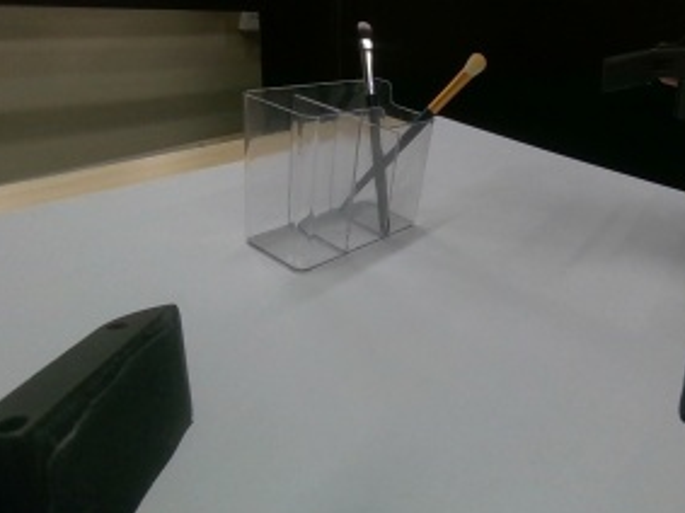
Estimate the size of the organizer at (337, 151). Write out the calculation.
Actual size ≈ 12.4 cm
Edge pixels: (337, 83), (337, 255)
Size in pixels = 255 − 83 = 172 px
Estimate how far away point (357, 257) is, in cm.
36.6
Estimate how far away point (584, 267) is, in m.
0.399
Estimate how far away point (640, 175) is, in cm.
82.4
